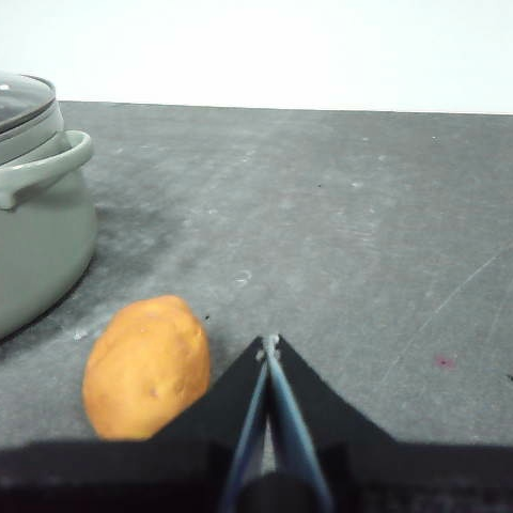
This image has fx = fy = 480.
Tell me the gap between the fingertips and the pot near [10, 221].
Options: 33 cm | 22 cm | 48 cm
22 cm
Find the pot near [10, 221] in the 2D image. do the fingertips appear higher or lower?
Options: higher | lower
lower
